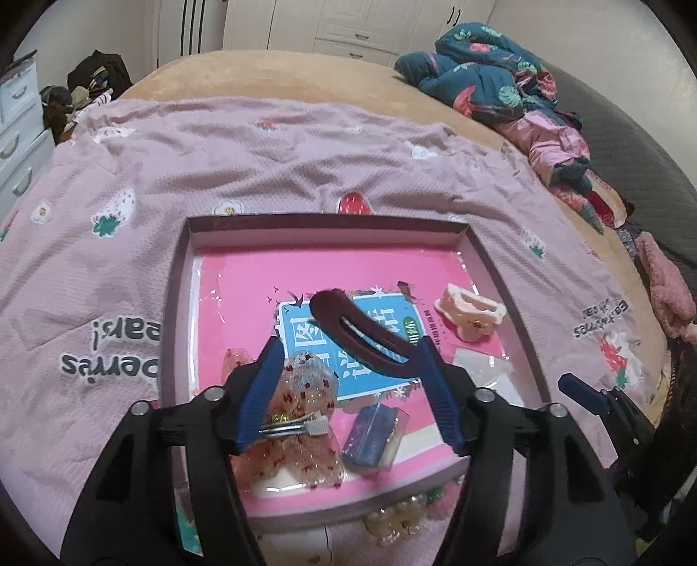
From where the picture was taken, point (368, 208) is about 311 mm away.
Of point (370, 204) and point (197, 332), the one farther from the camera is point (370, 204).
The estimated depth of point (340, 218) from the camera is 247 mm.
Point (546, 355) and point (370, 204) are 292 mm apart.
